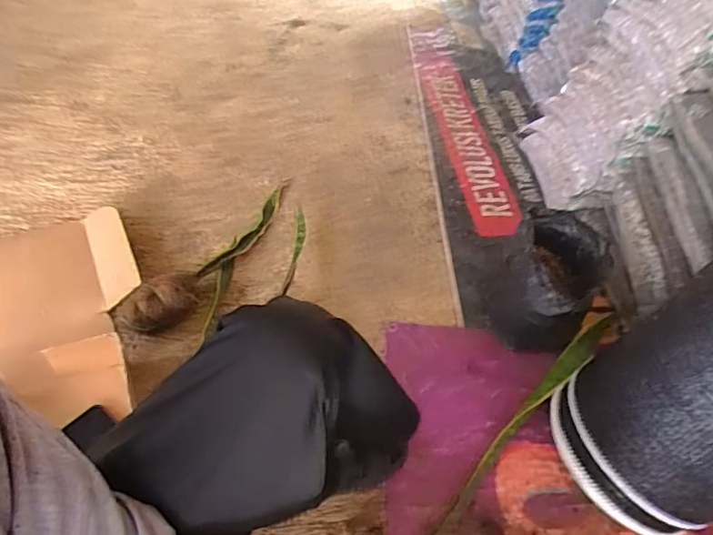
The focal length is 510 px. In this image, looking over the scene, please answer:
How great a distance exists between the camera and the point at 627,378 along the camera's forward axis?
2.297 feet

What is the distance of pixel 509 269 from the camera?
94.4cm

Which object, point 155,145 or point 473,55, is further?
point 473,55

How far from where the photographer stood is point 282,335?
15.82 inches

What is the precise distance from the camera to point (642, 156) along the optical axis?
1009 mm

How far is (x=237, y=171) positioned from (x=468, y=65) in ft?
2.77

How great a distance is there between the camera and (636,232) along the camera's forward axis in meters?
1.00

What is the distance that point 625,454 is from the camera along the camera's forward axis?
27.25 inches

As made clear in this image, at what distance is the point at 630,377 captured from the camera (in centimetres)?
69.7

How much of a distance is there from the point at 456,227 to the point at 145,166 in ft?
2.38

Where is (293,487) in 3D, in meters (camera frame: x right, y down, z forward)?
(-0.051, 0.178, 0.415)

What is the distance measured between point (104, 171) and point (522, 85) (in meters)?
1.18

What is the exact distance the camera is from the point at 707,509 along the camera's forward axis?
66.6 centimetres

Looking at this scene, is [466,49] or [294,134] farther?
[466,49]

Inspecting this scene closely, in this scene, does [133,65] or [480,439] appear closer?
[480,439]

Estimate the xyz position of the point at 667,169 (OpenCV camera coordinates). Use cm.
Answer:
(57.3, -18.0, 94.5)

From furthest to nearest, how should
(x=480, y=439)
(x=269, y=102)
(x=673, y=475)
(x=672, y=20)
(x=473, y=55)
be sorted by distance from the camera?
1. (x=473, y=55)
2. (x=269, y=102)
3. (x=672, y=20)
4. (x=480, y=439)
5. (x=673, y=475)

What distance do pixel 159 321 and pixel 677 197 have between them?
3.075 feet

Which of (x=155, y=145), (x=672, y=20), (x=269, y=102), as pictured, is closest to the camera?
(x=672, y=20)

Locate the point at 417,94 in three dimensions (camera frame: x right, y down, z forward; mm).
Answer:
(180, -508, 1502)

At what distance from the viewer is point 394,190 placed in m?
1.21

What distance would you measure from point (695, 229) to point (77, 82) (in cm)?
148.3

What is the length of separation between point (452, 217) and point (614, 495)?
2.159 feet
